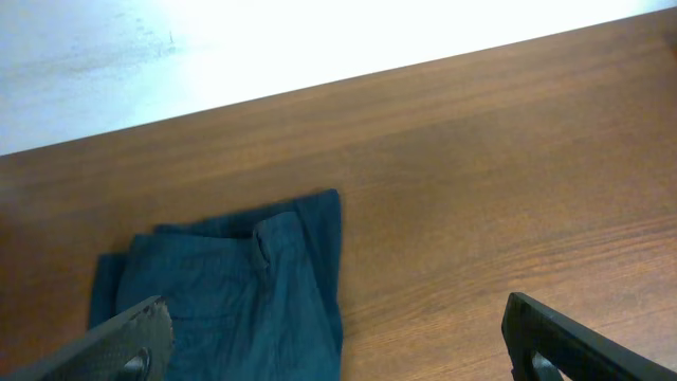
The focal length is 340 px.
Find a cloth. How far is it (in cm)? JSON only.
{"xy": [240, 268], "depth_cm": 40.1}
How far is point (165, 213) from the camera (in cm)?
49.6
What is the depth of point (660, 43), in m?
0.63
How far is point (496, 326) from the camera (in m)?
0.39
